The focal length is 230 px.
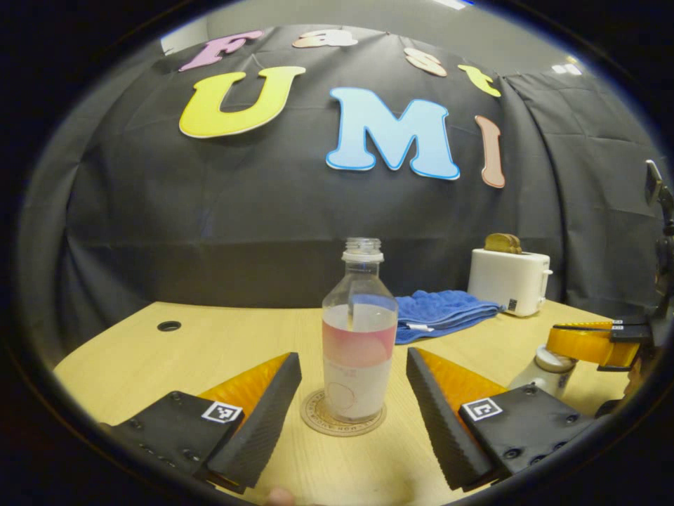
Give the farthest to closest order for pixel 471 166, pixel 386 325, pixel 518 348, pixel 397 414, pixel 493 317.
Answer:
pixel 471 166
pixel 493 317
pixel 518 348
pixel 397 414
pixel 386 325

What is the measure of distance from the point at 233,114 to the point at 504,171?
923mm

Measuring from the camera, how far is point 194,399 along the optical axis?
2.52 inches

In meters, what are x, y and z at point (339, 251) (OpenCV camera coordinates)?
(0.006, -0.005, 0.548)

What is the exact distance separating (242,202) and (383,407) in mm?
532

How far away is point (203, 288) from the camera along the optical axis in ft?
1.689

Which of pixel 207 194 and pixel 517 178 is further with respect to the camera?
pixel 517 178

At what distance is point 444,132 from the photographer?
0.547 m

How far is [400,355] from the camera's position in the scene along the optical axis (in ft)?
1.081

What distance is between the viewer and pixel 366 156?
51.2cm

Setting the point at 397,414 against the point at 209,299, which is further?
the point at 209,299

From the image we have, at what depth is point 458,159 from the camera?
0.566 metres

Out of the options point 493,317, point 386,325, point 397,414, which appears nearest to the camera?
point 386,325

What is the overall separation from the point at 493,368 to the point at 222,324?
1.780ft

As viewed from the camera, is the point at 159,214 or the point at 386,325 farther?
the point at 159,214

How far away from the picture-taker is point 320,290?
558 millimetres

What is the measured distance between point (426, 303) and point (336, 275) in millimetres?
236

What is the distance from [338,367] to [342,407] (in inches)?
2.57

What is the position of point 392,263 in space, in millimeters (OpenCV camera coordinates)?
(144, 30, 567)

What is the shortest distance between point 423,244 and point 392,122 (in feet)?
1.312

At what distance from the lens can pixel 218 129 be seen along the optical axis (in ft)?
1.489

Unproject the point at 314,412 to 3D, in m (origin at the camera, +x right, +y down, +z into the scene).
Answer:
(-0.028, 0.204, 0.192)

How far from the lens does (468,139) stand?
0.571 meters
